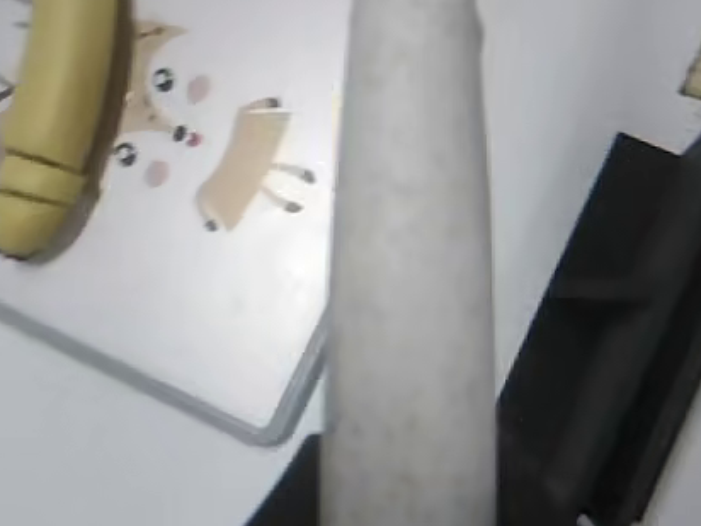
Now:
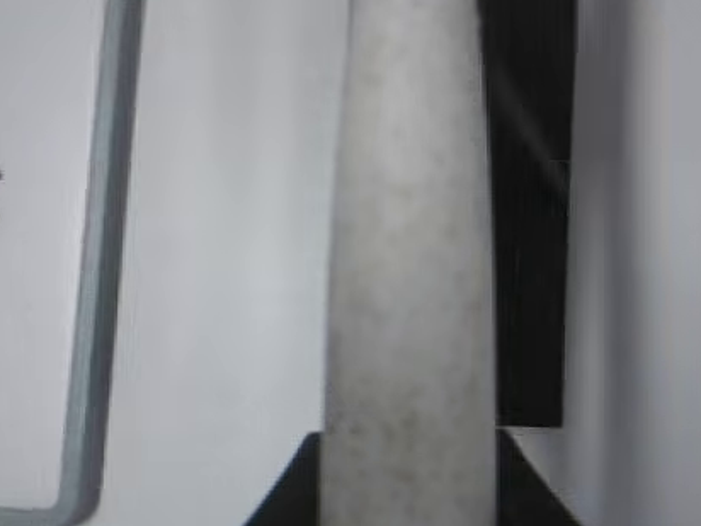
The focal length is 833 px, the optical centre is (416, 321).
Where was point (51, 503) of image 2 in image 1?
[265, 424]
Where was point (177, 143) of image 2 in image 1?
hidden
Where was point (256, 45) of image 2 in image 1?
[531, 155]
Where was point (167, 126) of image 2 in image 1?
hidden
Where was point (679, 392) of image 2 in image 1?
out of view
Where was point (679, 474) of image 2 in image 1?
out of view
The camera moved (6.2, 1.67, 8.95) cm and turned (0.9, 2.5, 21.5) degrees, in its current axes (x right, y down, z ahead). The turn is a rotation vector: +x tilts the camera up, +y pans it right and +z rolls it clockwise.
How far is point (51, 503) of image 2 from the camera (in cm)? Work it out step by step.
Match in image 1: (265, 424)
Lens distortion: small
Without the rotation = (265, 424) rotated by (-0.9, -2.5, -21.5) degrees = (279, 493)
Parallax in x = 279 - 51 = 228 px
Pixels from centre = 279 - 416 = -137 px
Depth = (focal length * move right - pixels from centre * move ahead) / parallax = (833 * 6.2 - (-137) * 8.95) / 228 = (5164.6 - (-1226.15)) / 228 = 6390.75 / 228 = 28.0 cm
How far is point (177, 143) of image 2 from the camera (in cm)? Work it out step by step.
Match in image 1: hidden, so can't triangulate
Depth: about 29.5 cm
